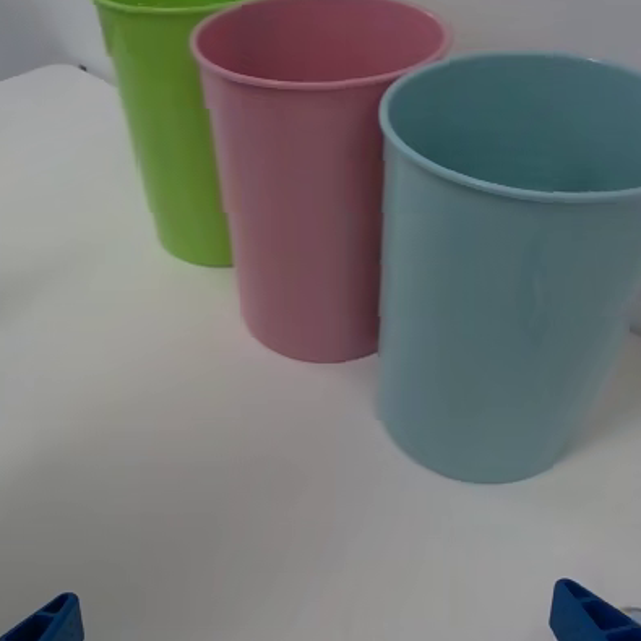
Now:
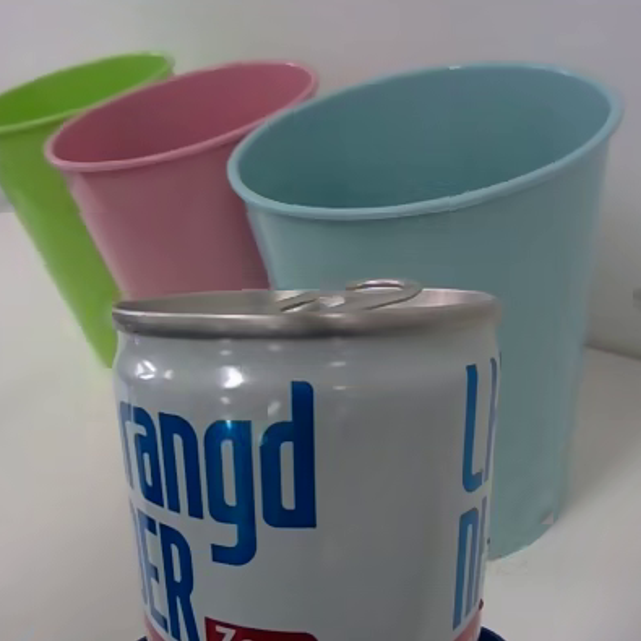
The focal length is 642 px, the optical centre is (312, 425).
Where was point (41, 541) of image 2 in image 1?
[107, 403]
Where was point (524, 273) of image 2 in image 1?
[615, 261]
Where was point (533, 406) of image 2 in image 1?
[581, 367]
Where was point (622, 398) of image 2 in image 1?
[633, 374]
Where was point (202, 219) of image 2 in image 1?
[330, 146]
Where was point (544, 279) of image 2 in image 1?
[626, 268]
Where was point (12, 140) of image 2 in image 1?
[142, 21]
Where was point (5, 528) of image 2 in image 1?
[72, 386]
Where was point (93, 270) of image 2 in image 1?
[185, 161]
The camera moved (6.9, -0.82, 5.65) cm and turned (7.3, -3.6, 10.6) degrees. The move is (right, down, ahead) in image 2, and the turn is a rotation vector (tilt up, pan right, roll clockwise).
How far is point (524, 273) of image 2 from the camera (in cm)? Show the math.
In image 1: (615, 261)
Lens distortion: small
Without the rotation = (615, 261) rotated by (-7.3, 3.6, -10.6) degrees = (627, 286)
Disparity in x = 627 − 524 = 103 px
Pixels from centre = 627 − 312 = 315 px
Depth = (focal length × move right − pixels from centre × move ahead) ÷ disparity = (642 × 6.9 − 315 × 5.65) ÷ 103 = (4429.8 − 1779.75) ÷ 103 = 2650.05 ÷ 103 = 25.7 cm
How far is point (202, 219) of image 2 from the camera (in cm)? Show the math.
In image 1: (330, 146)
Lens distortion: small
Without the rotation = (330, 146) rotated by (-7.3, 3.6, -10.6) degrees = (326, 236)
Disparity in x = 326 − 202 = 124 px
Pixels from centre = 326 − 312 = 14 px
Depth = (focal length × move right − pixels from centre × move ahead) ÷ disparity = (642 × 6.9 − 14 × 5.65) ÷ 124 = (4429.8 − 79.1) ÷ 124 = 4350.7 ÷ 124 = 35.1 cm
